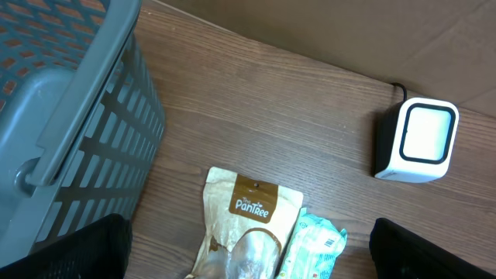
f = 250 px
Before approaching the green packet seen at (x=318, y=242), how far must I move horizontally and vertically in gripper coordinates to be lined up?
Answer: right by 10.3 centimeters, down by 23.0 centimeters
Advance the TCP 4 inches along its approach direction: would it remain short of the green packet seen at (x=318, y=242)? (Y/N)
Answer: Y
